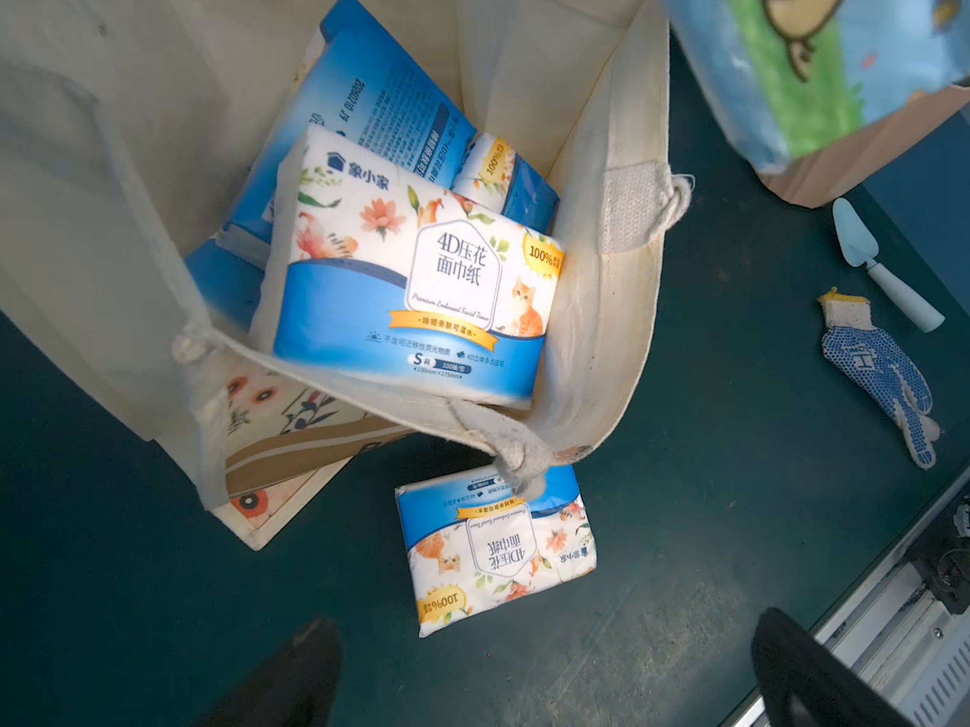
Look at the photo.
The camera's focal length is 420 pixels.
- Measure longest side of the glossy floral pack at x=494, y=546.
A. 21.2 cm
B. 12.2 cm
C. 63.8 cm
D. 36.8 cm
- B
- Could you check which is nearer to the camera, the canvas bag at x=121, y=86 or the glossy floral pack at x=494, y=546?
A. the canvas bag
B. the glossy floral pack
- A
- how far away is the tissue pack at x=498, y=180 from the camera in this shot
A. 25.5 cm
B. 45.1 cm
- A
